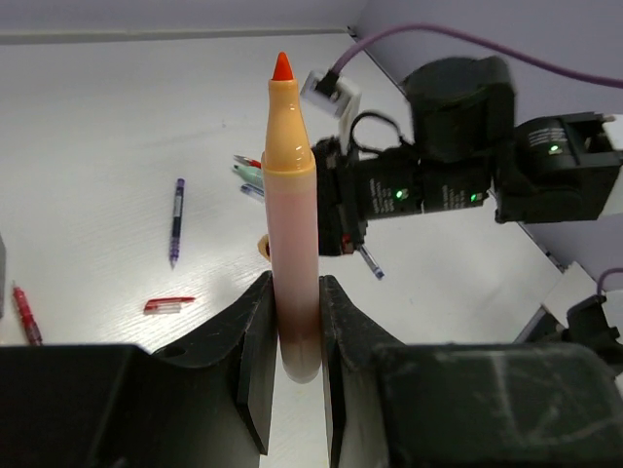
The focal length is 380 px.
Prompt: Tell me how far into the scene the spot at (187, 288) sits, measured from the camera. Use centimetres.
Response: The depth is 41.0 cm.

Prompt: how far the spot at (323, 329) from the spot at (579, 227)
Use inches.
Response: Around 32.5 in.

